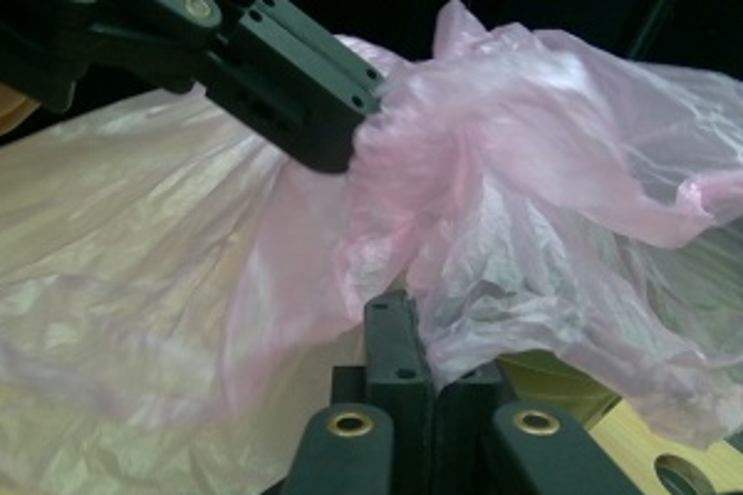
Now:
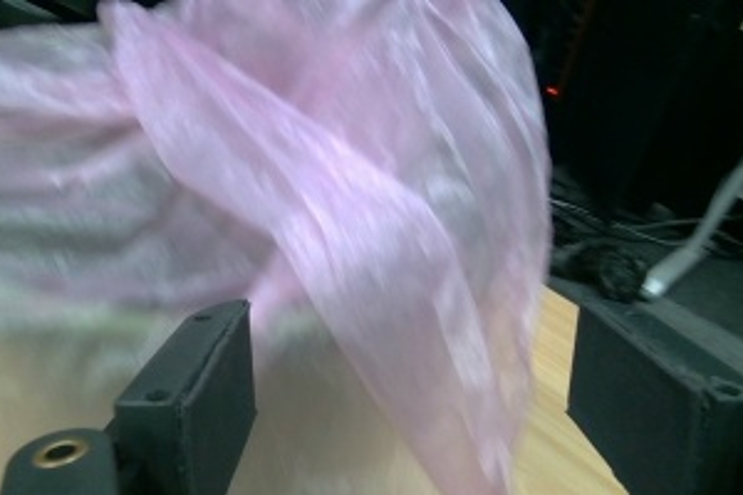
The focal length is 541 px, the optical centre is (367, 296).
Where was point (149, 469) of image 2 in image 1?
on the gripper
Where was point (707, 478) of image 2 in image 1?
on the gripper
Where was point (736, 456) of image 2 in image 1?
on the gripper
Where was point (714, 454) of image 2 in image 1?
on the gripper
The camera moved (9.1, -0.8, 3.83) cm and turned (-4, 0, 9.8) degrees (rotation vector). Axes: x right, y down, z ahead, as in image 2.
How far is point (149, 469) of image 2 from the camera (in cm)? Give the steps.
Match in image 1: it moves with the camera, so can't triangulate
Depth ≈ 6.9 cm
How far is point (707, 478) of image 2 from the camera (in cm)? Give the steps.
Match in image 1: it moves with the camera, so can't triangulate
Depth ≈ 6.9 cm
